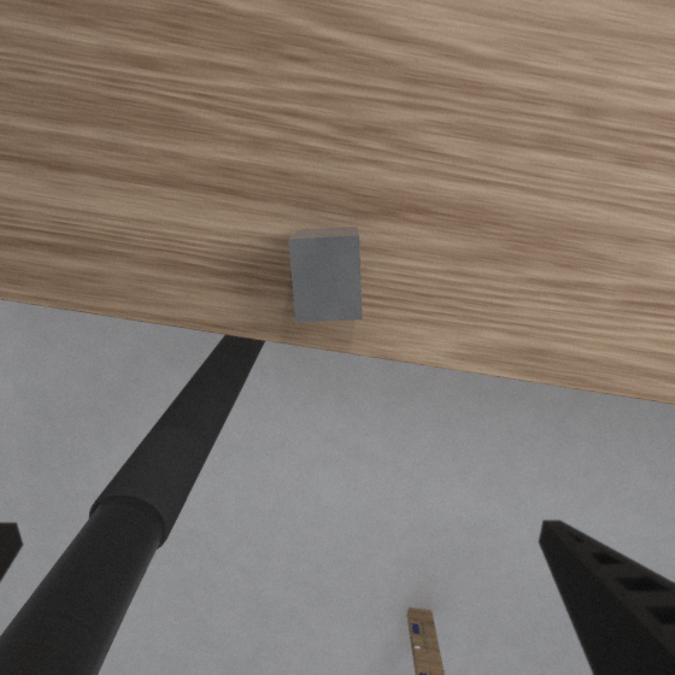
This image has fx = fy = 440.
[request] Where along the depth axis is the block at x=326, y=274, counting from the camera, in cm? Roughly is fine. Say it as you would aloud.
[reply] Thirty-four centimetres.
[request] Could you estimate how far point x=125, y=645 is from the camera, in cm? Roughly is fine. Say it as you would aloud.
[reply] One hundred eighty-six centimetres.
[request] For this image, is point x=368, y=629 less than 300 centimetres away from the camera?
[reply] Yes.
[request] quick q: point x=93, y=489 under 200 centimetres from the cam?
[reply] Yes.
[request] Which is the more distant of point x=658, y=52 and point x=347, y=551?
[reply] Point x=347, y=551.
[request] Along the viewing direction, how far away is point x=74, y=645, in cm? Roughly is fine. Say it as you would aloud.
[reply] Thirty-two centimetres.
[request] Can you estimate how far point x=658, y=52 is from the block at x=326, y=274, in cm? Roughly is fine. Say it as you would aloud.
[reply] Thirty-two centimetres.
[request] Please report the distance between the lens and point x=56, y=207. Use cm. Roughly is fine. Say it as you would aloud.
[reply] Thirty-nine centimetres.
